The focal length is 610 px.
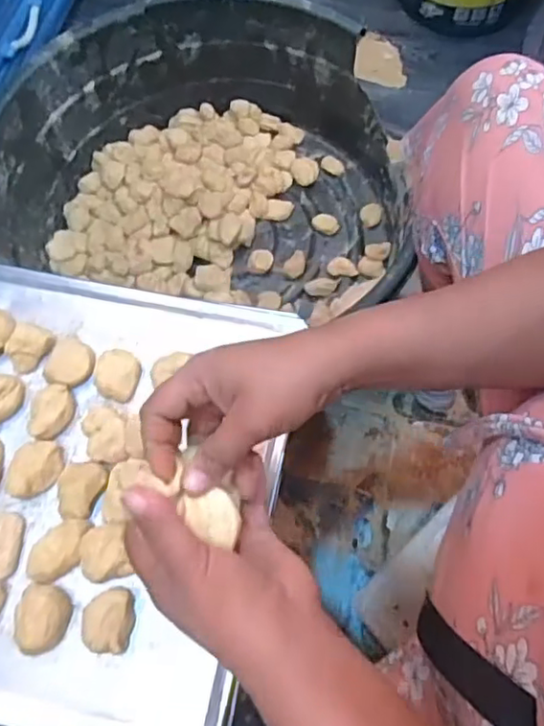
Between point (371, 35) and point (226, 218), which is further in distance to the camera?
point (371, 35)

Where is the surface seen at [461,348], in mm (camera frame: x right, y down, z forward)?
(120, -11, 368)

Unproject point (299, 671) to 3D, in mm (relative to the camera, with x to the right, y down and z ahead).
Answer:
(17, 159, 339)

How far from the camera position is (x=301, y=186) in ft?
3.27

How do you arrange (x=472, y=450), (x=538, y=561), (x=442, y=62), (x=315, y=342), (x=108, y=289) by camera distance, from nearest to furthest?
1. (x=538, y=561)
2. (x=315, y=342)
3. (x=108, y=289)
4. (x=472, y=450)
5. (x=442, y=62)

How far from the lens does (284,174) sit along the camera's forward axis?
3.251ft

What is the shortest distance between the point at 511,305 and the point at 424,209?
0.24 meters

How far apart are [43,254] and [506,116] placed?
2.191 ft

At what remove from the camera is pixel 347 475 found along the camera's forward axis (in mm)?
845

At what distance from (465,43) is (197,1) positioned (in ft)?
1.63

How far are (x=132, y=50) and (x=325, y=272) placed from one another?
45.4 cm

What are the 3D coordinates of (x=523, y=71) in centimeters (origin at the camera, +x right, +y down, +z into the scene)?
(22.4, -26.0, 49.2)

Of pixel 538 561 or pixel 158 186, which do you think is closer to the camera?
pixel 538 561

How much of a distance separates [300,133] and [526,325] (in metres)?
0.77

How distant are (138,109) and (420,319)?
0.81 metres

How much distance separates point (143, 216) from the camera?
0.96m

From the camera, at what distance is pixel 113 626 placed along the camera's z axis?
0.46 metres

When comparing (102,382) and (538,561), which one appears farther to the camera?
(102,382)

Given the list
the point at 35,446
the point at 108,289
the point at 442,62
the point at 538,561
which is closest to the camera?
the point at 538,561

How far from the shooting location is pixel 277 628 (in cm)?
34.2

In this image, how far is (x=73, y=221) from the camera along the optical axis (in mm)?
966

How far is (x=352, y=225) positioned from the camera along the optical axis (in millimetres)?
965

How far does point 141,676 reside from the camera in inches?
18.31
